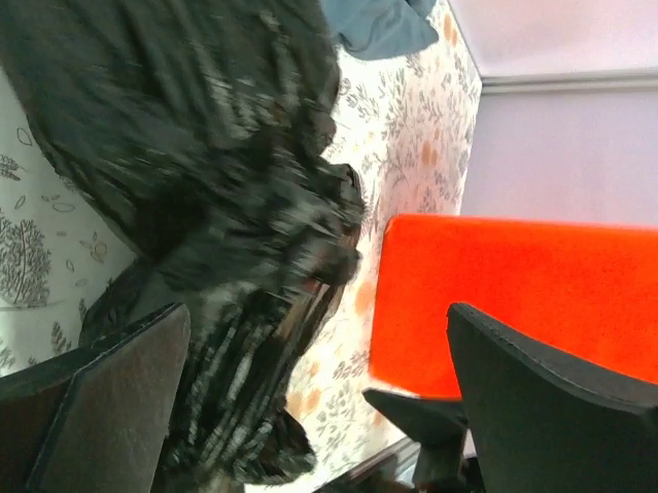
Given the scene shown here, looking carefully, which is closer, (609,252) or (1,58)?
(1,58)

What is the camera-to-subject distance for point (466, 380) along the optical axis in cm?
12.7

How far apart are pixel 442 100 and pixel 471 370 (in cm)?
66.5

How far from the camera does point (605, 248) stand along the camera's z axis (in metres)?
0.465

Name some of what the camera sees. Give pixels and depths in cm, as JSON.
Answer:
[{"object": "bag", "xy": [217, 205], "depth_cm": 20.8}, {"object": "bin", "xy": [557, 296], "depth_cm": 49.4}]

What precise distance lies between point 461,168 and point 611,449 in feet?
2.762

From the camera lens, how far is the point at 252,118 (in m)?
0.194

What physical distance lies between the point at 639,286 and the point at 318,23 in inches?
16.84

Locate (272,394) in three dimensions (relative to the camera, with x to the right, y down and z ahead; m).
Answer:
(-0.032, 0.085, 0.252)

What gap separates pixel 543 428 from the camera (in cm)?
8.4

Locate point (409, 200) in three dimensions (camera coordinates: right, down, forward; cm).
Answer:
(11.7, -6.8, 65.1)

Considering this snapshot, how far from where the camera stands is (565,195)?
87.0 centimetres

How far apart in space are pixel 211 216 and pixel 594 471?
0.589 feet

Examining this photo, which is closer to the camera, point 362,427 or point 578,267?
point 578,267

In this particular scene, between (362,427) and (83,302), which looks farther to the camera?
(362,427)

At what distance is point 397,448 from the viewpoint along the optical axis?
0.745m

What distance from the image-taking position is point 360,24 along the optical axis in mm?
418

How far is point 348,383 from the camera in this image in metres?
0.558
